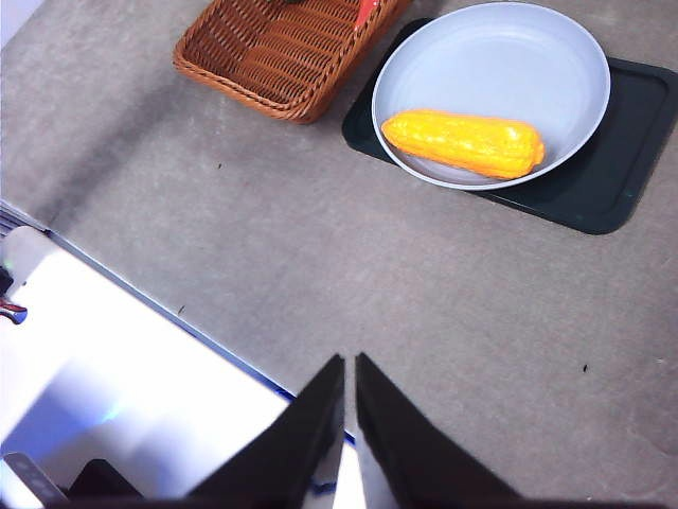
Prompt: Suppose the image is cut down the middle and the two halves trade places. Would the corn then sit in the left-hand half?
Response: Yes.

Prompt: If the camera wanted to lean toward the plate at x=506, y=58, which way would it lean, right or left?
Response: Right.

